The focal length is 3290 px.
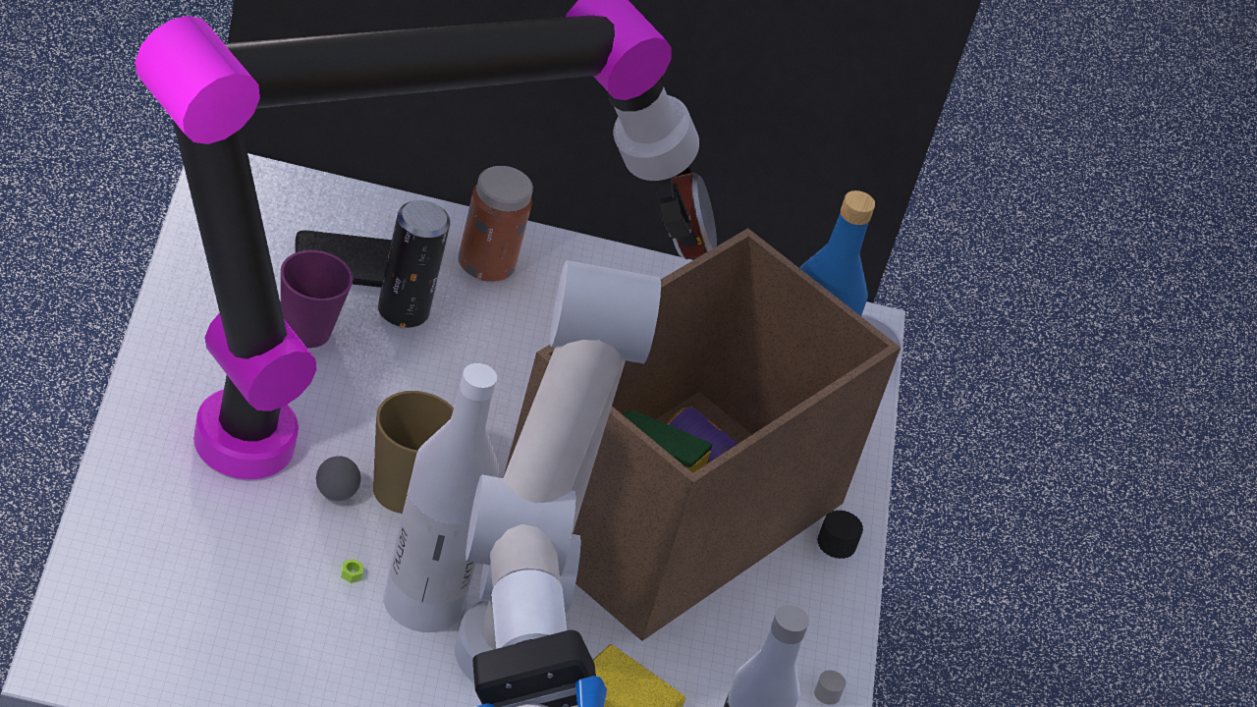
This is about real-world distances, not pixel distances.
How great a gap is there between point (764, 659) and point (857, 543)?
1.265 feet

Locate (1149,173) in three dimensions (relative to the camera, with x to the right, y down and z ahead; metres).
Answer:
(0.782, -0.271, 4.939)

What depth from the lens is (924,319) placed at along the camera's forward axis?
4594 mm

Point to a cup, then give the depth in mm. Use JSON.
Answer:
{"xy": [313, 294], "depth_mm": 3294}

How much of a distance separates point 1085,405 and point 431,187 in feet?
3.743

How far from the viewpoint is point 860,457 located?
10.925 feet

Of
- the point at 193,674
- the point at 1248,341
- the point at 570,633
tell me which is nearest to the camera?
the point at 570,633

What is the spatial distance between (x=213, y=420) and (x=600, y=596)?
0.405m

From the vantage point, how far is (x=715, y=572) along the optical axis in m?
3.125

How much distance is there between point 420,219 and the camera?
3245 mm

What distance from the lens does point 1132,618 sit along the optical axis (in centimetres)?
426.1

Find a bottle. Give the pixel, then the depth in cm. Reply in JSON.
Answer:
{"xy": [442, 513], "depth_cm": 293.1}

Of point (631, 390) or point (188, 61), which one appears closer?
point (188, 61)

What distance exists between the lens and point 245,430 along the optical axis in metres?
3.110

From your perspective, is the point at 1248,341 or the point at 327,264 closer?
the point at 327,264

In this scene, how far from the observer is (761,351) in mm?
3254

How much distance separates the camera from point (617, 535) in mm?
3049

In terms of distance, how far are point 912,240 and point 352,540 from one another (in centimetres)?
177.4

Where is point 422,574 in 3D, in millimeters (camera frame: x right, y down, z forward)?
(-187, 201, 2990)
